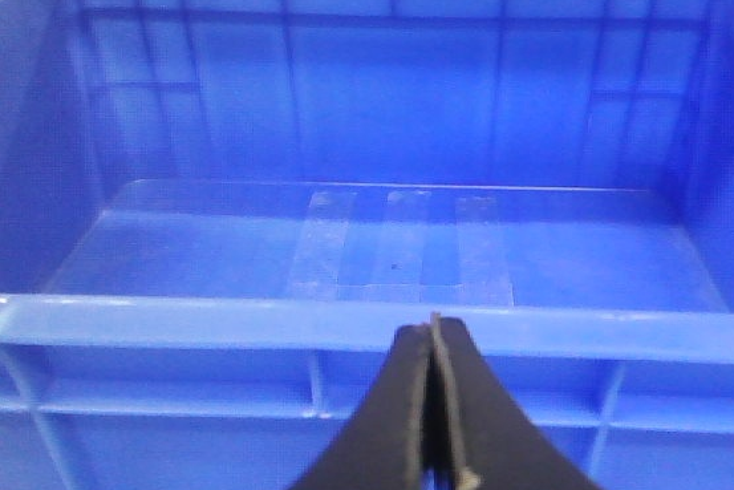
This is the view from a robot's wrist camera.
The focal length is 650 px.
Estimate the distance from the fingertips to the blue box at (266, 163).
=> about 14.9 in
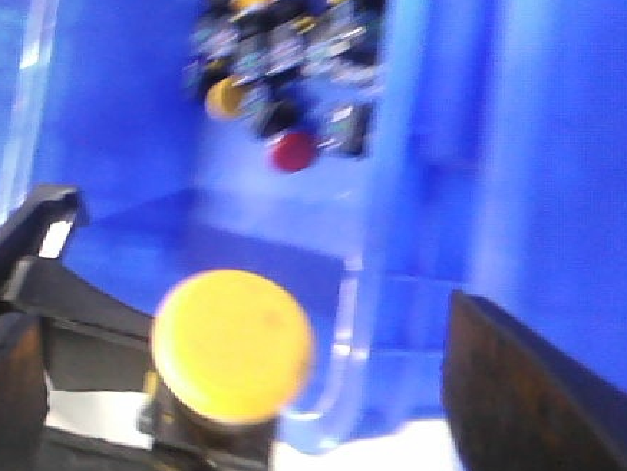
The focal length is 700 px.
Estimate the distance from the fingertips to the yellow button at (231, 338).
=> about 1.9 in
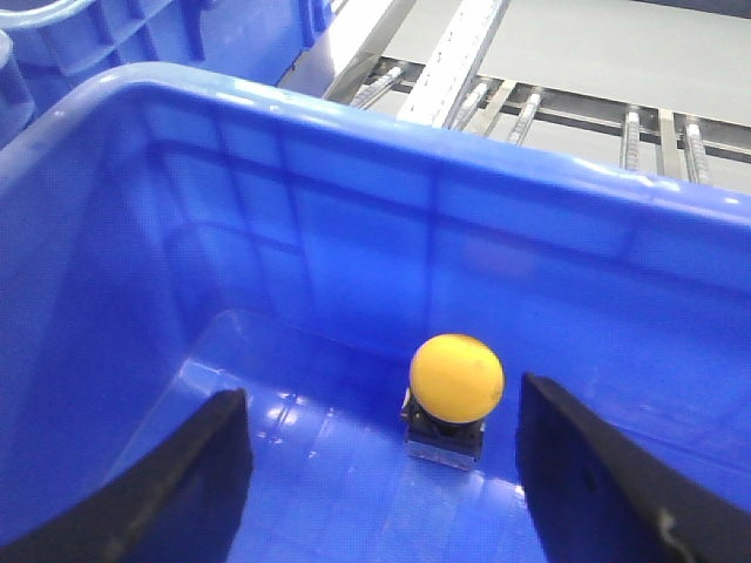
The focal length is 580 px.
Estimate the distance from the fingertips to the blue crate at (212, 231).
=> about 7.9 in
